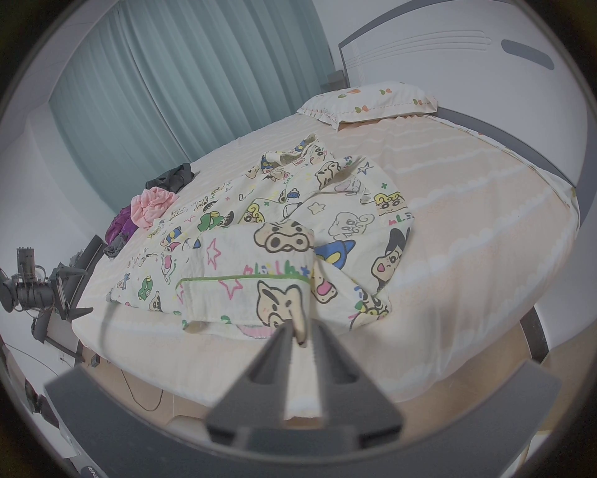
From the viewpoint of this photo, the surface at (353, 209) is 7.1 in away.
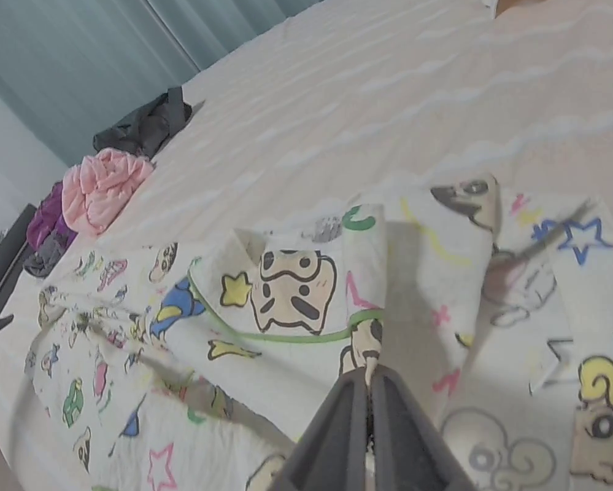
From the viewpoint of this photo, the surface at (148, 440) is 5.2 in away.
